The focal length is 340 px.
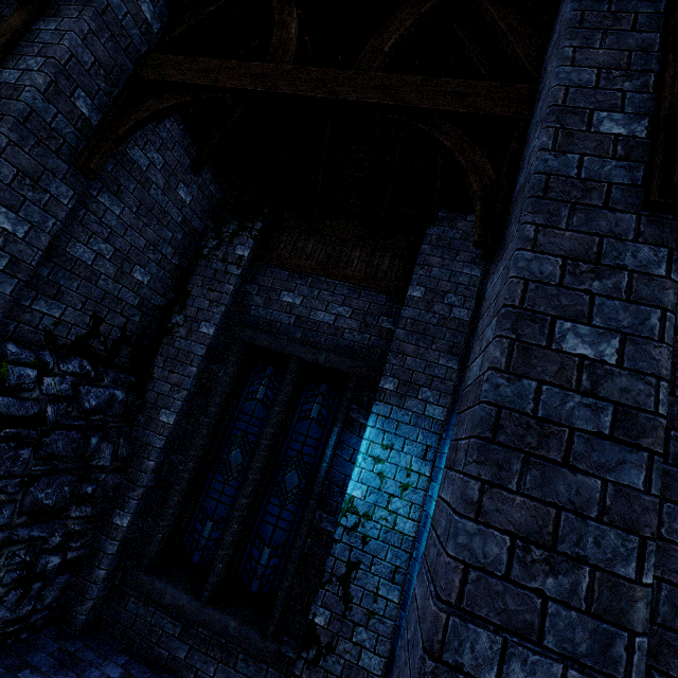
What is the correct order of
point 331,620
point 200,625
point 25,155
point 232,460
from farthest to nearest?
point 232,460 → point 200,625 → point 331,620 → point 25,155

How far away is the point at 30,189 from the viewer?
3373 millimetres

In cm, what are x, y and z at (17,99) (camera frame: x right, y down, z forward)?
(-301, -224, 317)

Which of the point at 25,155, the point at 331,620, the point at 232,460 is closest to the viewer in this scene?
the point at 25,155

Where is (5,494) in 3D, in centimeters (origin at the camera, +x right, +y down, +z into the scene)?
(-364, 170, 370)

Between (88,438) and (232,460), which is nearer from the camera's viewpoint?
(88,438)

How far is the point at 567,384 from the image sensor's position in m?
1.72

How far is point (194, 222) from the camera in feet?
19.7

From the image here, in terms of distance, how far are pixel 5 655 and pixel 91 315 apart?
13.3ft

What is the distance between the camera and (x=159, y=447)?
5.09 meters

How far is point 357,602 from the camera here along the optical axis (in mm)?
4098

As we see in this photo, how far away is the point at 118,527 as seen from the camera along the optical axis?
4.80m

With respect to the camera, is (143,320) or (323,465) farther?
(143,320)

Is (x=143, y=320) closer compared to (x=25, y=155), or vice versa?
(x=25, y=155)

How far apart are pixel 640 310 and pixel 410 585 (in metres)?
4.09

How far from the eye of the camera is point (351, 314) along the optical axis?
5562mm

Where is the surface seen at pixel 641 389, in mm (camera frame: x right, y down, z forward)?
(1481, 246, 1660)

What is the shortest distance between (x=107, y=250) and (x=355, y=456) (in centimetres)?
446

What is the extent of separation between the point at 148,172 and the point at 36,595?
573 cm

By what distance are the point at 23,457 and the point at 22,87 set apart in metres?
3.78

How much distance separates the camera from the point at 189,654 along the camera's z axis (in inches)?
175

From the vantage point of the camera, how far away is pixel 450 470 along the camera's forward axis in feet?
6.85

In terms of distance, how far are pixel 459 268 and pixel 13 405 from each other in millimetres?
5812
